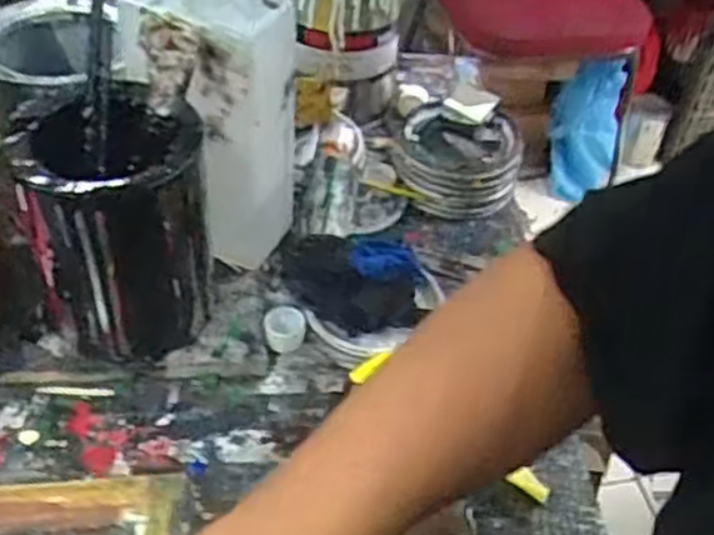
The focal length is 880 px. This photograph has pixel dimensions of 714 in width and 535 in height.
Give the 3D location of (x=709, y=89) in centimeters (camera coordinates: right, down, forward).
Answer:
(88.1, -44.6, 215.8)

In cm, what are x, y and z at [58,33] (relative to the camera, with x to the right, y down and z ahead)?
(-21.5, -16.9, 64.4)

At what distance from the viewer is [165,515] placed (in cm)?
43.9

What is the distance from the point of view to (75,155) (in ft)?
1.778

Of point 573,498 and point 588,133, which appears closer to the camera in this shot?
point 573,498

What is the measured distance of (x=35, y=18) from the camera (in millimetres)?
617

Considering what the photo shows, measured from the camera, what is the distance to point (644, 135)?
219.6cm

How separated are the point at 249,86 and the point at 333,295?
0.510 ft

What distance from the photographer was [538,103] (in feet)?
6.590

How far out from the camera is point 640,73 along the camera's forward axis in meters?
2.136

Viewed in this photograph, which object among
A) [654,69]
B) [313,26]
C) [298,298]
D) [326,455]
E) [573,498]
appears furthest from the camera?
[654,69]

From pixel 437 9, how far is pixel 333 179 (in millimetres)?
1557

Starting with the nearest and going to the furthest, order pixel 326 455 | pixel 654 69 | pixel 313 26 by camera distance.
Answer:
pixel 326 455 < pixel 313 26 < pixel 654 69

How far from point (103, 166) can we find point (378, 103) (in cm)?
31.7

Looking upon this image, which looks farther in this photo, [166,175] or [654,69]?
[654,69]

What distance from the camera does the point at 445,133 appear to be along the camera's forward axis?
730 millimetres

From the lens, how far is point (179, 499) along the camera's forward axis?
0.446 metres

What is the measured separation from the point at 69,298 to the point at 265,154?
6.10 inches

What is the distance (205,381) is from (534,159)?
63.51 inches

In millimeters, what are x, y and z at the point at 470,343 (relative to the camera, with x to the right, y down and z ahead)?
(51, 34, 395)

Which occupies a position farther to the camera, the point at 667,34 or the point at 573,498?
the point at 667,34

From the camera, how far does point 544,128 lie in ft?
6.722

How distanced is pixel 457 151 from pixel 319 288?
0.190 m
